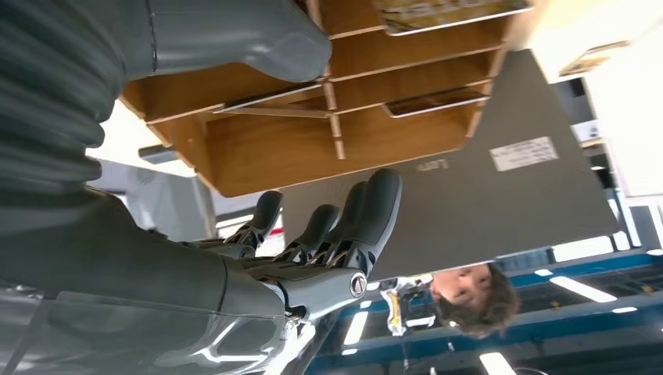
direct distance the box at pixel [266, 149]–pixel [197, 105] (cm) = 7.4
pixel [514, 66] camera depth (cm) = 41.8
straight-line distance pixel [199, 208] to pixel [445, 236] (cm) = 136.8
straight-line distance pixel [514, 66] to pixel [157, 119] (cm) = 41.7
